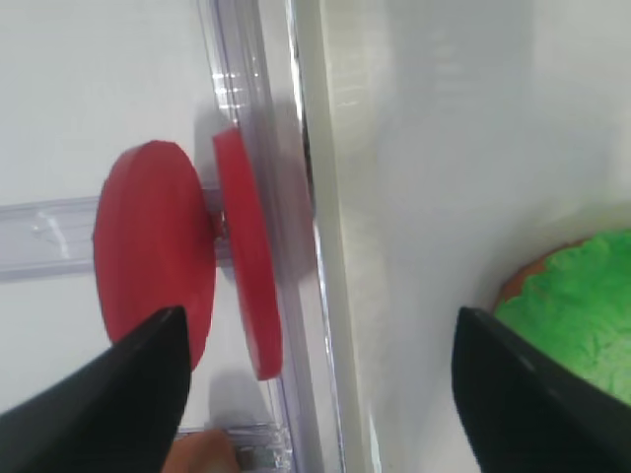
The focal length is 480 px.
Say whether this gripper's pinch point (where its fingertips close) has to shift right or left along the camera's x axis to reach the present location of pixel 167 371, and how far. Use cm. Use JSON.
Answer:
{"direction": "left", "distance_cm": 3.3}

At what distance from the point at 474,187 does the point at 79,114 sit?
165 millimetres

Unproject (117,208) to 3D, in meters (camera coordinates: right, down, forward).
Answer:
(-0.054, -0.002, 0.132)

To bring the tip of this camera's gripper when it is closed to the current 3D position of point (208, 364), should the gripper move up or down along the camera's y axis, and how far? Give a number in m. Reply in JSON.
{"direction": "down", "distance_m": 0.045}

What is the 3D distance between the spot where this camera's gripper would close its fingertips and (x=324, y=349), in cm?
11.5

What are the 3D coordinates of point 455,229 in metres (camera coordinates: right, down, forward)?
(0.059, 0.006, 0.206)

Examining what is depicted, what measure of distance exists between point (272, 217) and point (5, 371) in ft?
0.528

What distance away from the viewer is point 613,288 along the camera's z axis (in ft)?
0.628

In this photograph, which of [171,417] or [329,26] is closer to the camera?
[171,417]

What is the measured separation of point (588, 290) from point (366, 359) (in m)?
0.100

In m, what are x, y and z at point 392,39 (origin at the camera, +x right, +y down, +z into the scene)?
(0.029, -0.066, 0.182)

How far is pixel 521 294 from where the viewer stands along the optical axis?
0.191m

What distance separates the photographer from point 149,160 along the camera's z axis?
149 millimetres

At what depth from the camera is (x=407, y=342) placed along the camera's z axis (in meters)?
0.227

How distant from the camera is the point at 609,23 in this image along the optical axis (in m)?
0.175

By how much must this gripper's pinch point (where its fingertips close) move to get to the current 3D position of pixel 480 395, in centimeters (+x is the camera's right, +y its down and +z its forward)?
(3.3, 1.0, -2.0)

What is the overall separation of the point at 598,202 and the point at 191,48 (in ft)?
0.571

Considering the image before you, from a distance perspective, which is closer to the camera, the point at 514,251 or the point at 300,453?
the point at 514,251

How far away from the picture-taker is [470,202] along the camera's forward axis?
0.202m

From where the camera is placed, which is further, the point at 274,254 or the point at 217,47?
the point at 274,254

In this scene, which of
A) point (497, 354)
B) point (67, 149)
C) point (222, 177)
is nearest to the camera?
point (497, 354)

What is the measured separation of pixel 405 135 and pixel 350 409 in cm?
13.7

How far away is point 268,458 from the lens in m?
0.253

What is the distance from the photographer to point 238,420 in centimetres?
24.9

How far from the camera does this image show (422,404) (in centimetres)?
23.8

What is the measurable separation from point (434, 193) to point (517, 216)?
0.036 m

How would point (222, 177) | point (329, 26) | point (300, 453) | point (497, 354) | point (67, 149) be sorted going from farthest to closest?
point (300, 453) → point (67, 149) → point (329, 26) → point (222, 177) → point (497, 354)
